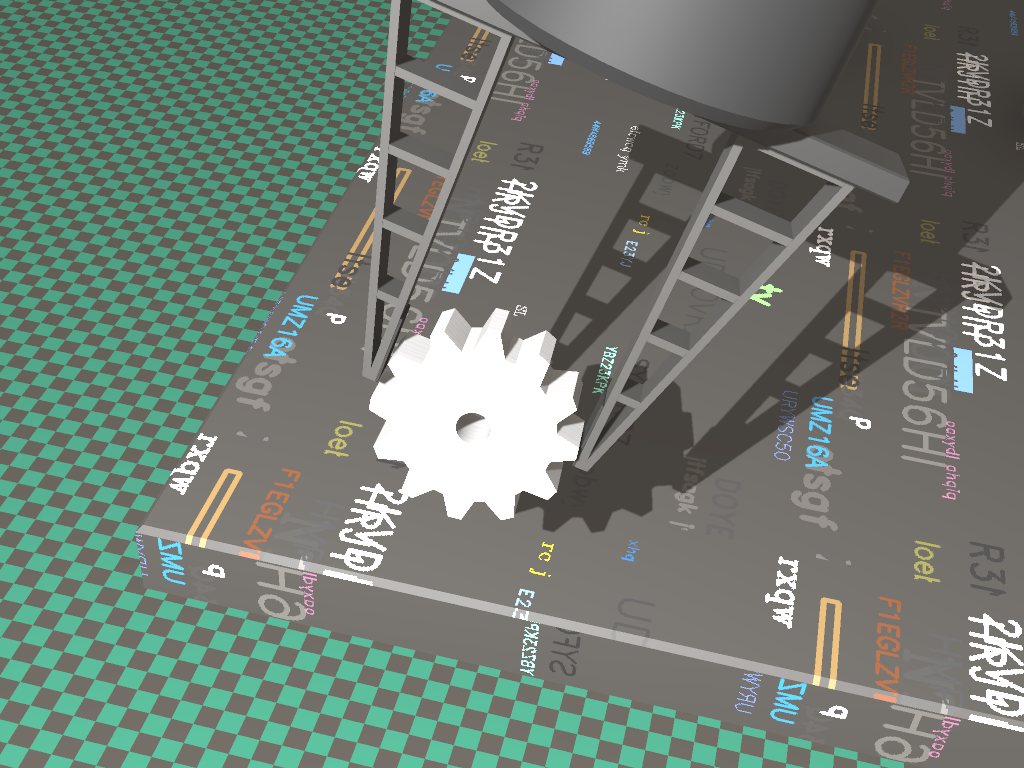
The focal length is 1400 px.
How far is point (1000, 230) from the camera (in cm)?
59.3
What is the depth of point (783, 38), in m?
0.262
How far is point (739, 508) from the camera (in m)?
0.456
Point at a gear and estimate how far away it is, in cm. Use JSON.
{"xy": [490, 388], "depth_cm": 33.0}
